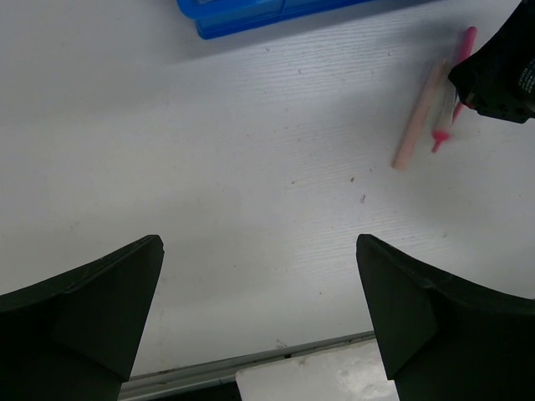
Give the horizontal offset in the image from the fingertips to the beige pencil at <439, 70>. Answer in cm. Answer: 20 cm right
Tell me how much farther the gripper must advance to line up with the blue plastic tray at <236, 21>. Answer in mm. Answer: 254 mm
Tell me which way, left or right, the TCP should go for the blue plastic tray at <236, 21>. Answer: left
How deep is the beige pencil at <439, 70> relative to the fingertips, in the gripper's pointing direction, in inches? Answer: 10 in
